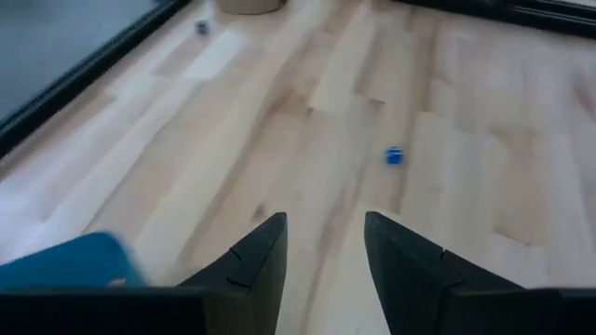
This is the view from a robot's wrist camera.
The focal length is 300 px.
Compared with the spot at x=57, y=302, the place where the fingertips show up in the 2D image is higher.
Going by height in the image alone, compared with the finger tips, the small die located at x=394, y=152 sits higher.
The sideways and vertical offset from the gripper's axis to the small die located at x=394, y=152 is 0.091 m to the right and 0.038 m down.
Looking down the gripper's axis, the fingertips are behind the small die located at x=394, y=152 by 0.217 m.
